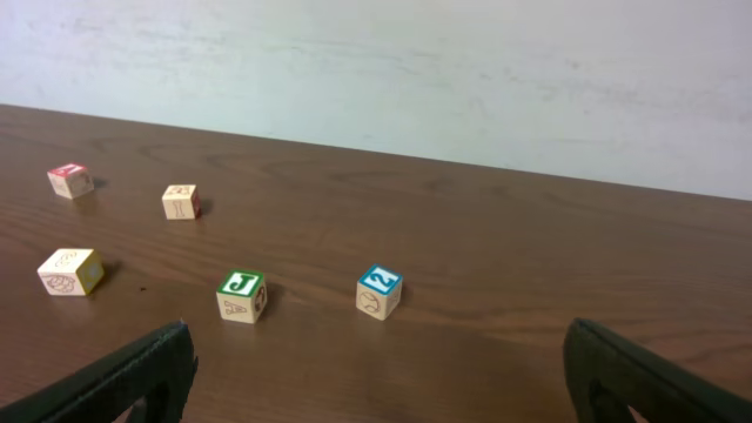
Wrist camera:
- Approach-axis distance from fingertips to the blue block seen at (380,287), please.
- The forward offset of the blue block seen at (380,287) from the gripper's fingertips along the tool axis is 19.4 cm.
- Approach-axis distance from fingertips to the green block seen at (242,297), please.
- The forward offset of the green block seen at (242,297) from the gripper's fingertips along the tool axis is 17.3 cm.
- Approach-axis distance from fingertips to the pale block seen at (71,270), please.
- The forward offset of the pale block seen at (71,270) from the gripper's fingertips along the tool axis is 19.0 cm.
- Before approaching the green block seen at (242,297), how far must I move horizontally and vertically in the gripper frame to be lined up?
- Aligning the claw with the green block seen at (242,297) in the gripper's own frame takes 10.4 cm to the left and 11.8 cm down.
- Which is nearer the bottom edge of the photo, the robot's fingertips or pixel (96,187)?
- The robot's fingertips are nearer the bottom of the photo than pixel (96,187).
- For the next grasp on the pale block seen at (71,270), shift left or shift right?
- To grasp the pale block seen at (71,270), the jaws have to slide left.
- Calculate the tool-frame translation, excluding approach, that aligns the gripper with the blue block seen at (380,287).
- In the gripper's own frame, pointing the fingers straight at the blue block seen at (380,287) calls for a shift of 0.5 cm to the right and 12.2 cm down.
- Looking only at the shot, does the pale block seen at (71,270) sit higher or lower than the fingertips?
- In the shot, the pale block seen at (71,270) appears higher than the fingertips.
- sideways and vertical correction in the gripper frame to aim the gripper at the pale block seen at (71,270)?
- The in-plane displacement from the gripper axis to the pale block seen at (71,270) amounts to 25.1 cm to the left and 10.5 cm down.
